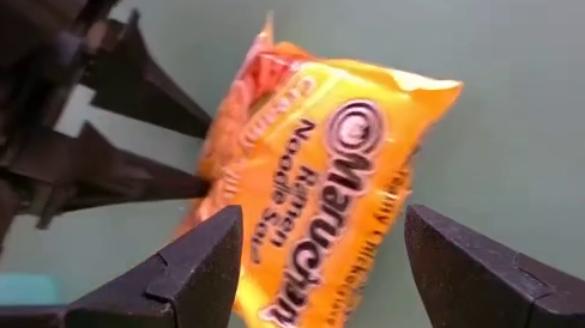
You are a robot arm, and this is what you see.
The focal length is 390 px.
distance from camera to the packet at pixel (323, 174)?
6.0 in
